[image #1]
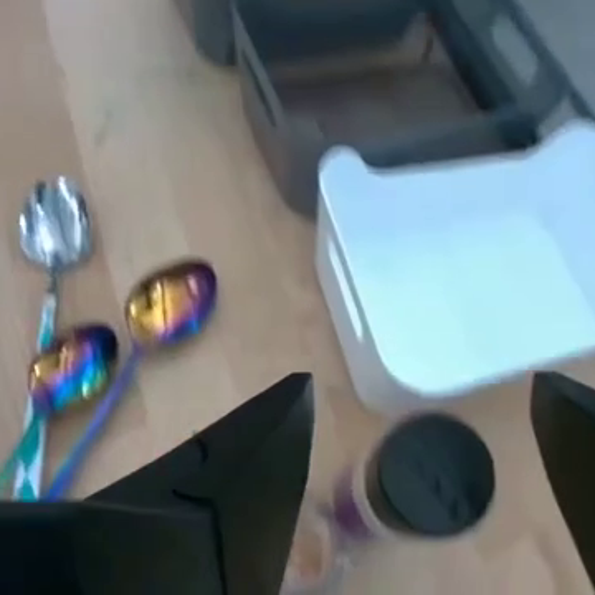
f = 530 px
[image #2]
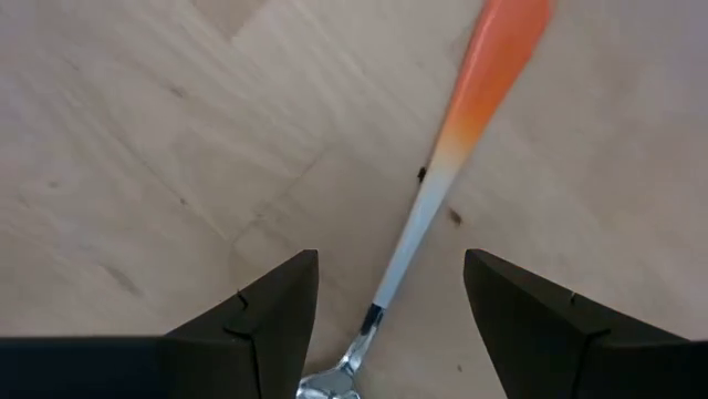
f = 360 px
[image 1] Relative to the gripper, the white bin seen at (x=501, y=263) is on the right.
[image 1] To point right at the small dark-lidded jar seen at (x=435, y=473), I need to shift 0in to the right and 3in down.
